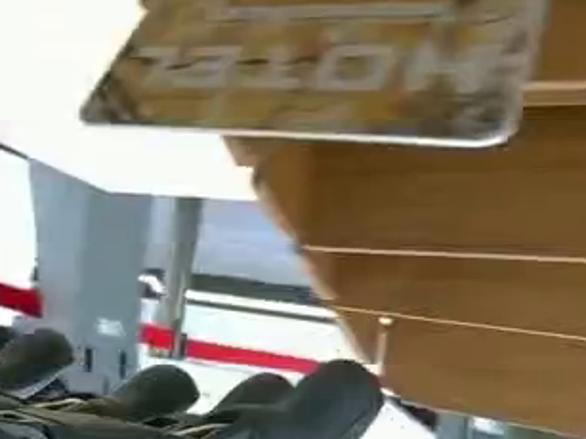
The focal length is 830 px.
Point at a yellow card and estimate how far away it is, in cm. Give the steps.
Pixel: (327, 39)
Edges: (130, 41), (537, 41)
Size in the image = 537 - 130 = 407 px
Real size ≈ 5.2 cm
Distance = focal length × real size / size in the image = 830 × 5.2 / 407 = 10.6 cm
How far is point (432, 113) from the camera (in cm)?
8.6
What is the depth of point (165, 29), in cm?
11.4
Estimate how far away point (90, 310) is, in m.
1.50
